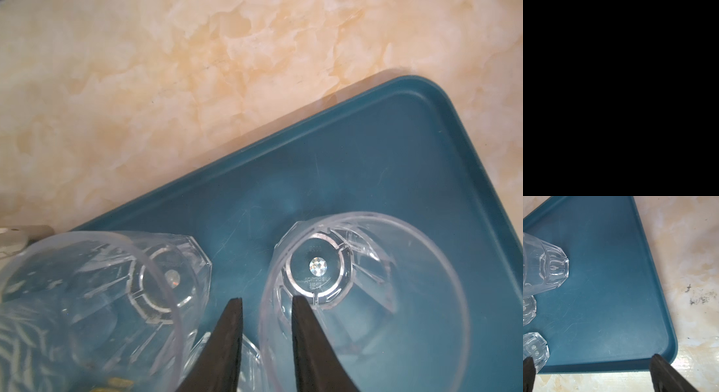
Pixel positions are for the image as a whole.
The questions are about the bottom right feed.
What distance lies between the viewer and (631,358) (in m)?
0.211

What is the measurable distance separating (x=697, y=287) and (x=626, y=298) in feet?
0.273

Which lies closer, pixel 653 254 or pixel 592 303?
pixel 653 254

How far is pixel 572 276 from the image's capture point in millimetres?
219

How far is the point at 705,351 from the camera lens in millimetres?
189

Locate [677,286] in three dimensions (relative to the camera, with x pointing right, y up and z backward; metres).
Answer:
(0.067, 0.009, -0.187)

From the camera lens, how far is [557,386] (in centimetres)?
26.0

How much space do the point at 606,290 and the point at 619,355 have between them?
93mm

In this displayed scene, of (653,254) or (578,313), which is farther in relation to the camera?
(578,313)

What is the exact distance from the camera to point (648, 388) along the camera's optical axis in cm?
21.2

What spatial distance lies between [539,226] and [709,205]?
0.253 meters

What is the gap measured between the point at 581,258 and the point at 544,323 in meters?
0.141

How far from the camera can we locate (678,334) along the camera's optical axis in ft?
0.639

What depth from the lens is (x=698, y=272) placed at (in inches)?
7.11

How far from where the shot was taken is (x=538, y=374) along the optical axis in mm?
271

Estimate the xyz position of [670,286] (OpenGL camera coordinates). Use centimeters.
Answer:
(5.9, 1.0, -18.9)

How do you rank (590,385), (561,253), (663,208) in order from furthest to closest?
(590,385) > (561,253) > (663,208)
